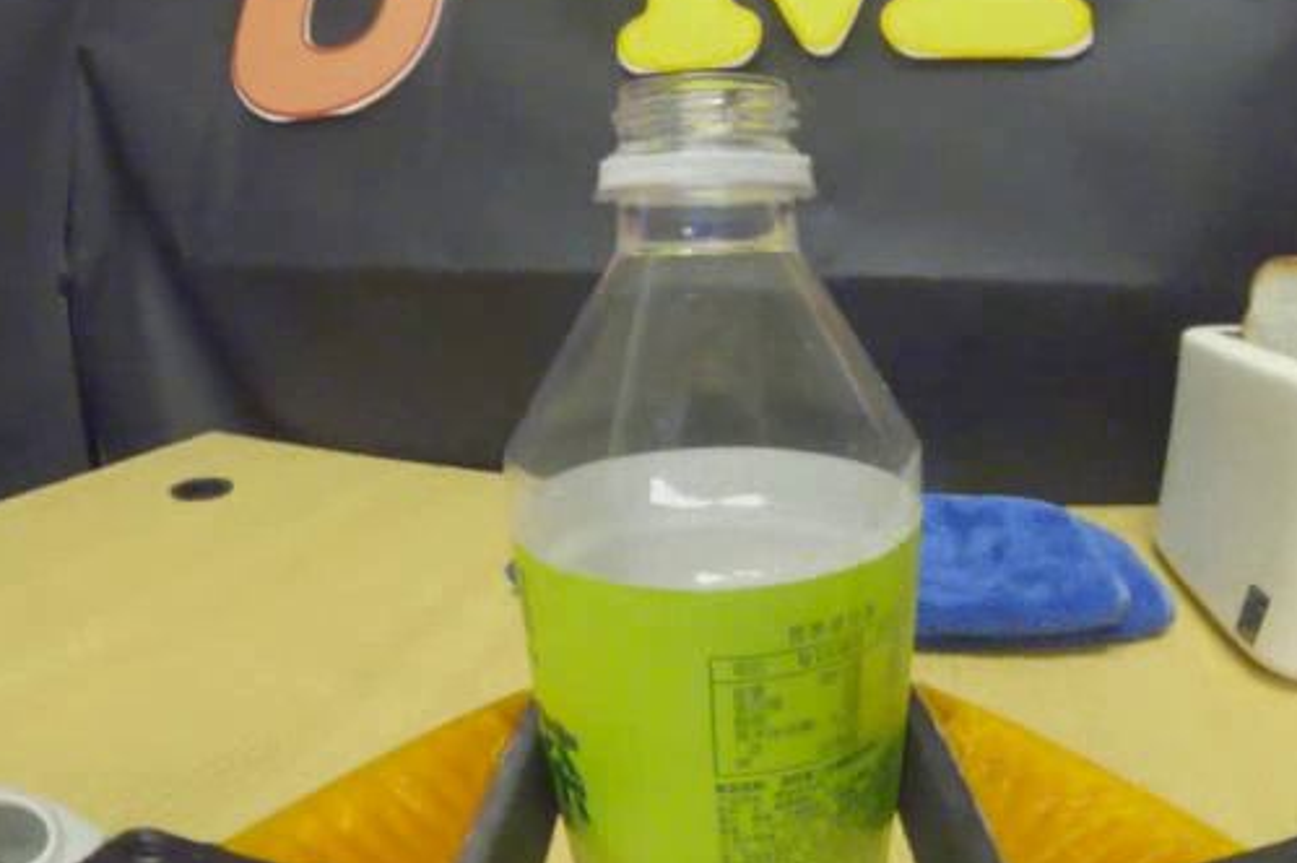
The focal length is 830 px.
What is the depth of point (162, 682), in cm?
30.6
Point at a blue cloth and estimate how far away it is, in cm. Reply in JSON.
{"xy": [1027, 578], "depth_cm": 40.0}
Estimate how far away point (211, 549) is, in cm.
47.9
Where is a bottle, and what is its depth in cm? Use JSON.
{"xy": [716, 448], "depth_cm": 9.8}
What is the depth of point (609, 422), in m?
0.100
